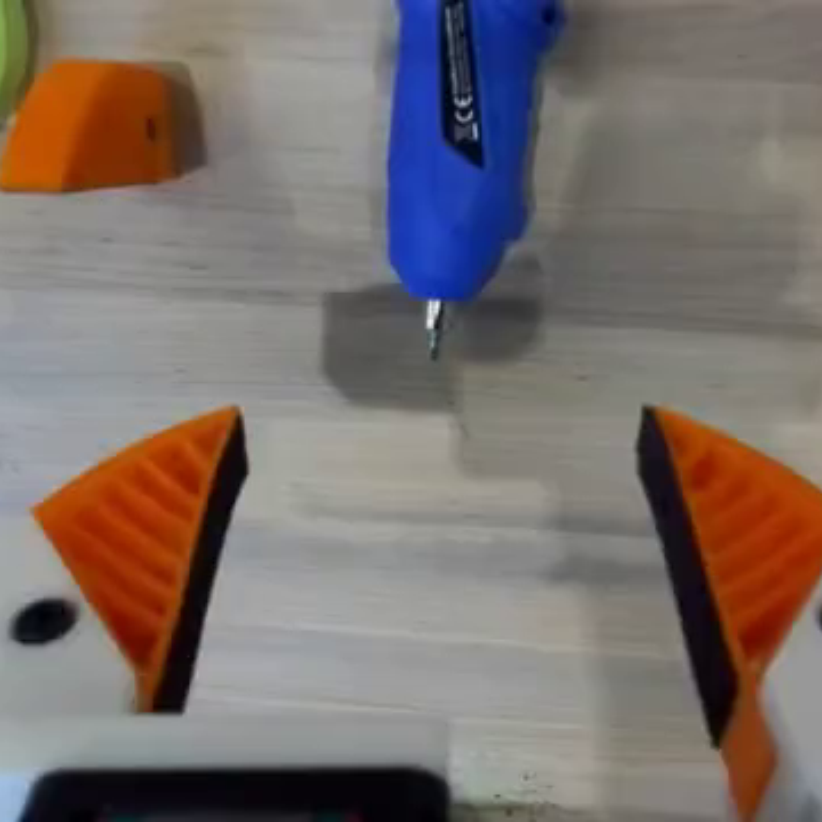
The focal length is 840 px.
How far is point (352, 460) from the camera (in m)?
0.346
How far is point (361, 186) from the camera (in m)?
0.313
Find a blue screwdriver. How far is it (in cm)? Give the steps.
Pixel: (476, 44)
Endpoints: (390, 172), (526, 181)
Apparent size = sqrt((526 - 390)^2 + (181 - 172)^2) = 136 px
True size: about 4.5 cm
Distance = focal length * true size / apparent size = 840 * 4.5 / 136 = 27.8 cm
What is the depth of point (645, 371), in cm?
32.8
